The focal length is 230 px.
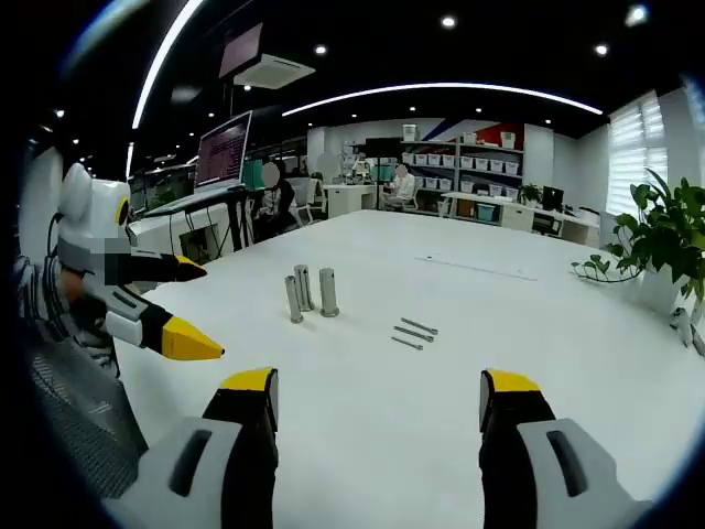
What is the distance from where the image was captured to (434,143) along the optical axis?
4650 mm

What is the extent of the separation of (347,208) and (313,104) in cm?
267.9

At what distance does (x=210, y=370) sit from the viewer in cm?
19.7

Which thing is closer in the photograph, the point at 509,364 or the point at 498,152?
the point at 509,364

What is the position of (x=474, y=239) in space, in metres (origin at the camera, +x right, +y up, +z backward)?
(0.352, 0.098, -0.706)

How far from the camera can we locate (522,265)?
19.76 inches

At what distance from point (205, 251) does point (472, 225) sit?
7.876 feet

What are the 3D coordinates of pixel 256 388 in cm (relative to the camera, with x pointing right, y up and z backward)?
(-6.4, -6.9, -11.1)

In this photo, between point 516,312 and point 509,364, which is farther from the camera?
point 516,312

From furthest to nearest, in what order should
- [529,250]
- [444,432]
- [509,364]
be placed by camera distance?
[529,250] > [509,364] > [444,432]

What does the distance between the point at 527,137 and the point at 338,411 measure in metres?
5.824

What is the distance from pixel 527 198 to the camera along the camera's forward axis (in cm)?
255.3

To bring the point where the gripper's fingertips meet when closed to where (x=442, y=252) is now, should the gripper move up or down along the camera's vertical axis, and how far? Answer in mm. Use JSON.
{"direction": "up", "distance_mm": 104}

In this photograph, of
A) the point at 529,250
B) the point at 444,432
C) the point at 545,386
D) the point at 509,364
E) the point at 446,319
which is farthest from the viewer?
the point at 529,250

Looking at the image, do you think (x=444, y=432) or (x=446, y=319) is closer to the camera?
(x=444, y=432)

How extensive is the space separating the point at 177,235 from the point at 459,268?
1.924 metres

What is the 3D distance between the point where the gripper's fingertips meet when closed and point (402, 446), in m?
0.080

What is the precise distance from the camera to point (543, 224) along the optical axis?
9.540ft

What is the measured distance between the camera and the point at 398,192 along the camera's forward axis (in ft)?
13.773

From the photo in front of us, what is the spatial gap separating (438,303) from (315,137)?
668.4 cm

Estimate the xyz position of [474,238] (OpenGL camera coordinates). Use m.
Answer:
(0.357, 0.103, -0.717)

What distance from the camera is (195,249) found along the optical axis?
1.963 metres

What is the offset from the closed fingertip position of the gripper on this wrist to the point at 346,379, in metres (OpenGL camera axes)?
(-0.024, -0.046, -0.084)

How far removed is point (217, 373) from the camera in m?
0.196

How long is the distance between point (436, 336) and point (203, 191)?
2.835 feet

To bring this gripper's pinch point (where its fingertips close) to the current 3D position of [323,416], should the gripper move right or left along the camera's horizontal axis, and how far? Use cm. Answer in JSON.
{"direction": "left", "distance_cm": 4.1}

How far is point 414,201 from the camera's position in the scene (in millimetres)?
4305
